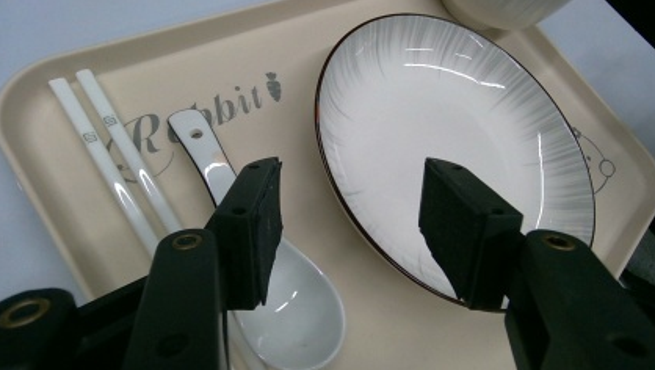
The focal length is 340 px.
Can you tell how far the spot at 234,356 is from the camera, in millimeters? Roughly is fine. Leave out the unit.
143
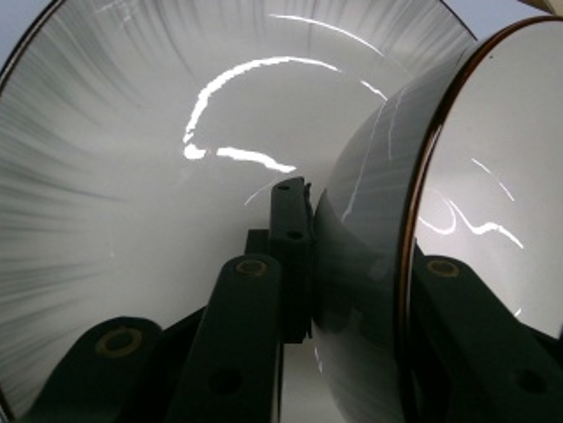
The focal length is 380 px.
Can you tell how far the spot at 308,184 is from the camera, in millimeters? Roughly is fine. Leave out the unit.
130
